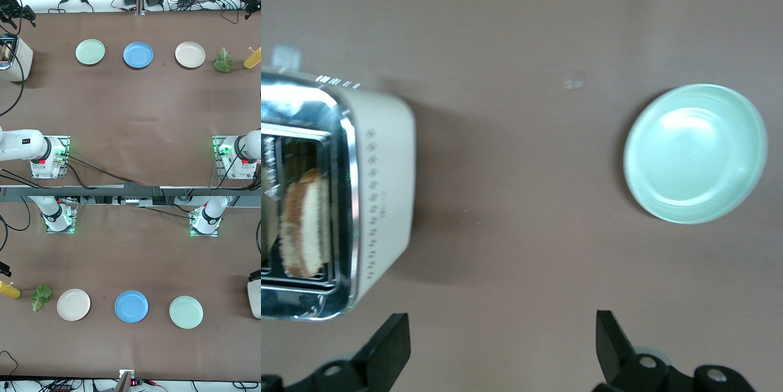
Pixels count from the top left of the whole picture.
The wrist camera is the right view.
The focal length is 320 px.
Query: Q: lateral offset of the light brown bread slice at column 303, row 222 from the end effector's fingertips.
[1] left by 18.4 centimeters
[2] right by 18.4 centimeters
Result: [1]
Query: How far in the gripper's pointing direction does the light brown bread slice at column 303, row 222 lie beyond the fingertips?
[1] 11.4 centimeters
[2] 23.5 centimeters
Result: [1]
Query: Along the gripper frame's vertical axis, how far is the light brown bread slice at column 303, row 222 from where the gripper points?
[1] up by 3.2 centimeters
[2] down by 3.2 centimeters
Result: [1]
